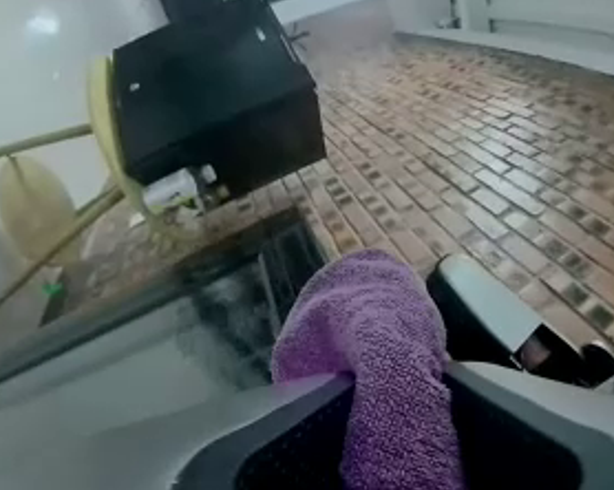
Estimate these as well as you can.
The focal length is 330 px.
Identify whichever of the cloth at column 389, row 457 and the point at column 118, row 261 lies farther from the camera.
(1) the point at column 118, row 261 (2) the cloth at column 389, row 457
(1)
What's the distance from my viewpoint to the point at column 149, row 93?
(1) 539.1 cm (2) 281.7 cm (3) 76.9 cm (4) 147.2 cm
(3)
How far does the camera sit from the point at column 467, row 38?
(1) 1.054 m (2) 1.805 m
(2)
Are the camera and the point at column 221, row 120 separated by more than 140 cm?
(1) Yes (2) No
(2)
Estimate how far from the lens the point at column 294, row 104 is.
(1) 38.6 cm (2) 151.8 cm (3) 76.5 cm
(3)
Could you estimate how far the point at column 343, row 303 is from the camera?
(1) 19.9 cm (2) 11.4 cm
(2)
